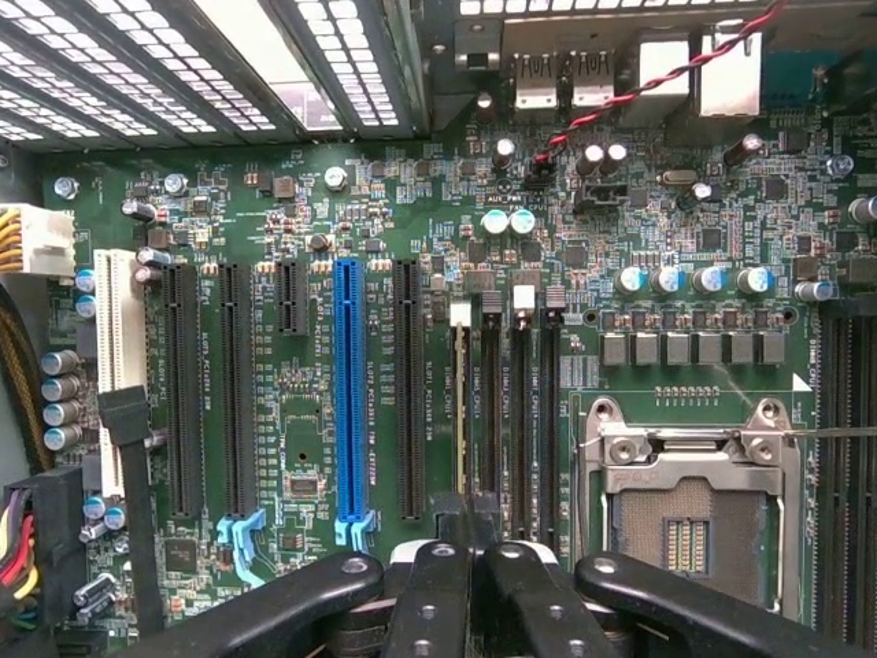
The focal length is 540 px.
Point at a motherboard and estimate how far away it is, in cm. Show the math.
Pixel: (363, 329)
Edge pixels: (82, 388), (821, 366)
Span in the image = √((821 - 82)² + (388 - 366)²) = 739 px
Physical span ≈ 26.5 cm
Distance from the camera = focal length · physical span / span in the image = 540 · 26.5 / 739 = 19.4 cm
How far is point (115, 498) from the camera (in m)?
0.194
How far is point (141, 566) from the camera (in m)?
0.191
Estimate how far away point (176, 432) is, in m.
0.190
